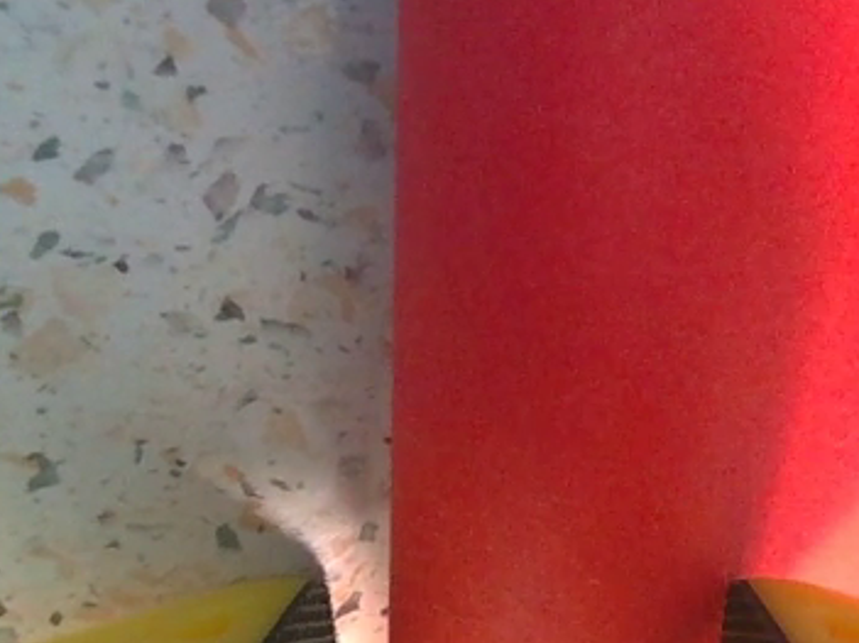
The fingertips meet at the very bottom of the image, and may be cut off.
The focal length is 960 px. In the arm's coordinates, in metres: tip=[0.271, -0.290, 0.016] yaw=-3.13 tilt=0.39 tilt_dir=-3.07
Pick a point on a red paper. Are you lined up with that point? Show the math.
Red paper: at (757, 128)
Going straight down, the gripper lands at: (522, 615)
Gap right in the picture ≈ 0.022 m
Gap up in the picture ≈ 0.048 m
Picture right, in the arm's axes = (cos(yaw), sin(yaw)) = (cos(-3.13), sin(-3.13)) = (-1.000, -0.012)
Picture up, in the arm's axes = (-sin(yaw), cos(yaw)) = (0.012, -1.000)
Move = gap right · picture right + gap up · picture up = 0.022 · (-1.000, -0.012) + 0.048 · (0.012, -1.000) = (-0.021, -0.048) m
New position = tip + move = (0.271, -0.290) + (-0.021, -0.048) = (0.250, -0.338) m
Length of the move = √((-0.021)² + (-0.048)²) = 0.052 m
Lined up (within 0.02 m)? 0.052 ≥ 0.02, so no
